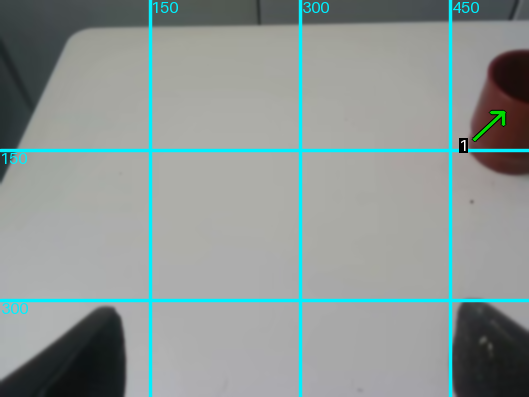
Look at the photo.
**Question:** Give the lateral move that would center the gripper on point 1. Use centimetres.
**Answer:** 22.9 centimeters right, roughly.

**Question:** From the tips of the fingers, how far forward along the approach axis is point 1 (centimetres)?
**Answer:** About 29.4 centimeters, forward only.

